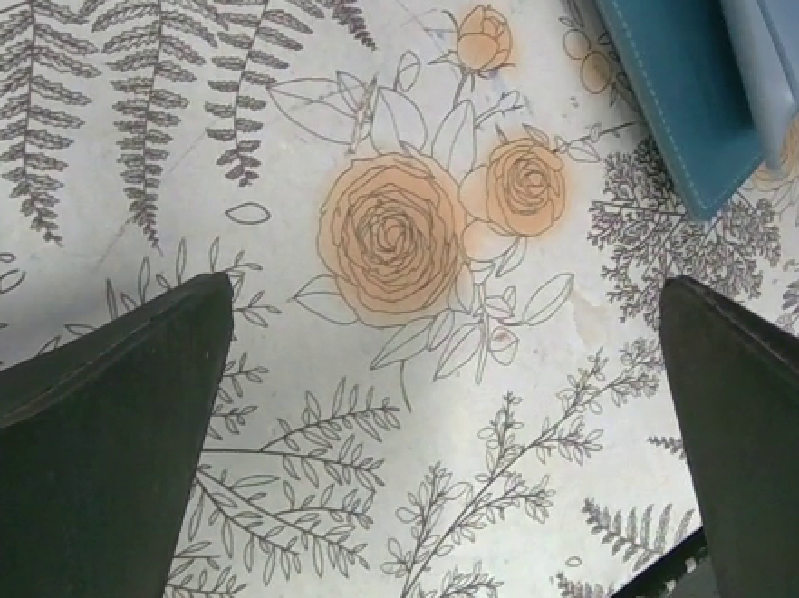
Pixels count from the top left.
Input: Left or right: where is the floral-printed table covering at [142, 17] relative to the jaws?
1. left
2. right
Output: 1
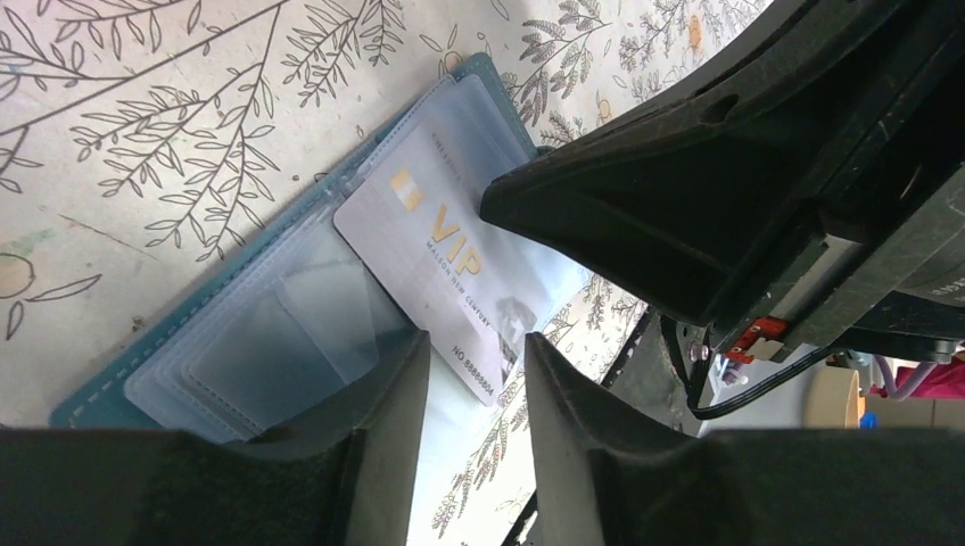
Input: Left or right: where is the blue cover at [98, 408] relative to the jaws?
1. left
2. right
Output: 1
